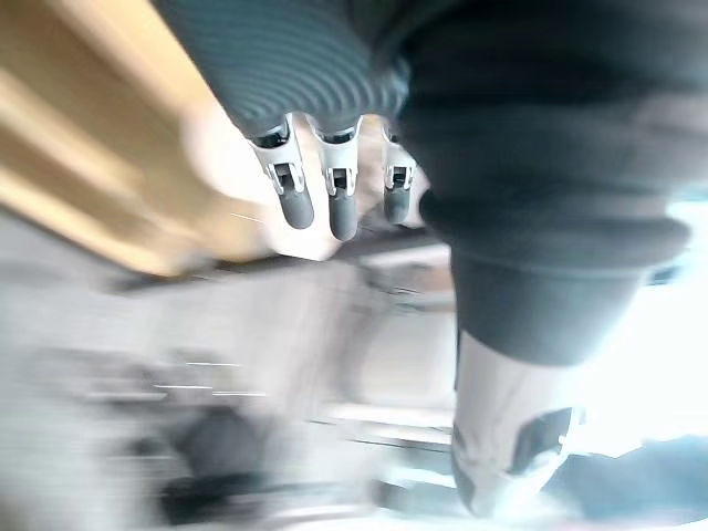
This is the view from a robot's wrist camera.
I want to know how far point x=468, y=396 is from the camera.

The estimated depth of point x=468, y=396 from the camera is 7.6 centimetres.

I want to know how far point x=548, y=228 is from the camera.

The estimated depth of point x=548, y=228 from the camera is 4.8 centimetres.

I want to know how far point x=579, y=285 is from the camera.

The estimated depth of point x=579, y=285 from the camera is 5.0 centimetres.

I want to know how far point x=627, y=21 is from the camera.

The estimated depth of point x=627, y=21 from the camera is 3.7 centimetres.

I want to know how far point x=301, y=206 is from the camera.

The estimated depth of point x=301, y=206 from the camera is 15.3 centimetres.

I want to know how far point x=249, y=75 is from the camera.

The estimated depth of point x=249, y=75 from the camera is 6.2 centimetres.

